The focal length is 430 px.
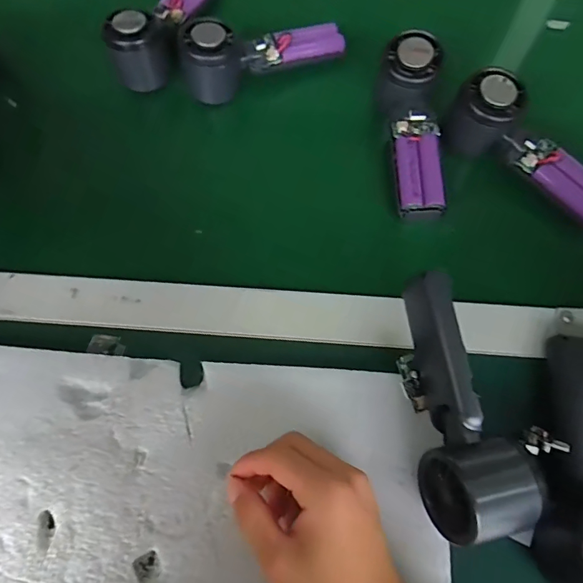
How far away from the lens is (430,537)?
28.0 centimetres

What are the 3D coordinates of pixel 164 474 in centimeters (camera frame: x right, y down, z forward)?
(-8.8, 12.7, 30.0)

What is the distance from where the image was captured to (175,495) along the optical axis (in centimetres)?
29.6

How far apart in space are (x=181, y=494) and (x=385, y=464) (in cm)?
14.1

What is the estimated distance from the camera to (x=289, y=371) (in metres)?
0.322

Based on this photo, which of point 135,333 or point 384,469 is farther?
point 135,333

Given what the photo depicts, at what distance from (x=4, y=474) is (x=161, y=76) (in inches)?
14.91

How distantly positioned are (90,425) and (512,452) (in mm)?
282

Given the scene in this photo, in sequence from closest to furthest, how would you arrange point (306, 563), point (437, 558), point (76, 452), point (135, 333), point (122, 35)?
point (306, 563) < point (437, 558) < point (76, 452) < point (135, 333) < point (122, 35)

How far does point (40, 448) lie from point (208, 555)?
5.57 inches

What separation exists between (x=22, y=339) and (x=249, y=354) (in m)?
0.181

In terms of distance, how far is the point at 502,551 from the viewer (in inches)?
10.94

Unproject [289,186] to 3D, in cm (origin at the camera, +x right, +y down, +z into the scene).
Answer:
(-0.2, -10.3, 42.5)

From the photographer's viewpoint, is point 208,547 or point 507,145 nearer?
point 208,547

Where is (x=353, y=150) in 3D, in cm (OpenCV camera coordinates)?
(6.1, -13.9, 42.5)

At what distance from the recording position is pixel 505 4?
1.722 feet

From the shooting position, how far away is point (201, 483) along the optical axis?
297mm

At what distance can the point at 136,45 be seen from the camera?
40.1 centimetres

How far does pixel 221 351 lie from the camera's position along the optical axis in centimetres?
33.5

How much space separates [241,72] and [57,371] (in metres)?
0.318

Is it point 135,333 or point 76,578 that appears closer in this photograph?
point 76,578

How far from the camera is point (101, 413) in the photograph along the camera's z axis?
316 mm

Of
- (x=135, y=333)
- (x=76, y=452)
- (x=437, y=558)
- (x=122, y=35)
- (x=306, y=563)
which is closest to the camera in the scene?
(x=306, y=563)
